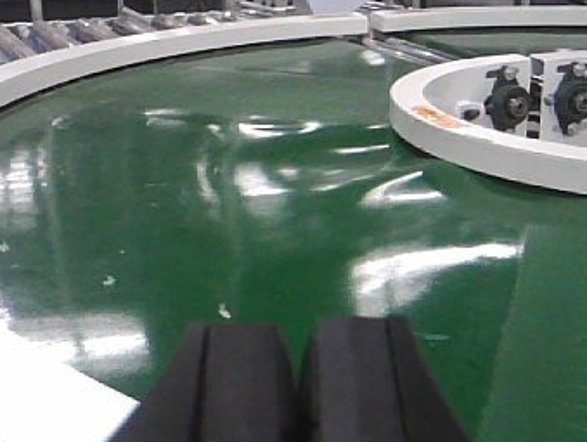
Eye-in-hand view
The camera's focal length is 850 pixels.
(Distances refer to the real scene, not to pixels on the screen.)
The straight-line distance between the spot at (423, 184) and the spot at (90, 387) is 47.7 cm.
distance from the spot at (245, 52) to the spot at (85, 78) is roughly 31.9 cm
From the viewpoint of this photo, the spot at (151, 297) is 58.6 cm away.
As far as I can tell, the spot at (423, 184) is 80.0 cm from the camera.
